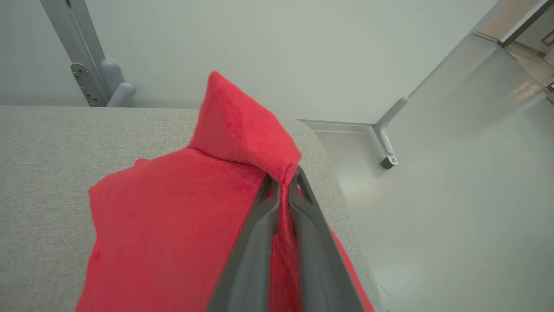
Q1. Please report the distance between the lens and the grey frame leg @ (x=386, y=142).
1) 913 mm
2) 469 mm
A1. 1

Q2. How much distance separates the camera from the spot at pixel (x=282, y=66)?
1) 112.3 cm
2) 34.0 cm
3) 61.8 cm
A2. 3

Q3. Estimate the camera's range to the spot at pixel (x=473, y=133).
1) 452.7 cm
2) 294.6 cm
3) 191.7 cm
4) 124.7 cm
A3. 4

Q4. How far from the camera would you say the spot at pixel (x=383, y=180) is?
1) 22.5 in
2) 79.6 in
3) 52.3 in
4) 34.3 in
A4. 4

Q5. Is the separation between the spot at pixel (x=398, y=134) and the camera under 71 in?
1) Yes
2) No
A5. 1

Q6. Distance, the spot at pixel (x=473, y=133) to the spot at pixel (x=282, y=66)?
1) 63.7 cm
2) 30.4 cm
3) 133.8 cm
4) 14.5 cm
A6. 3

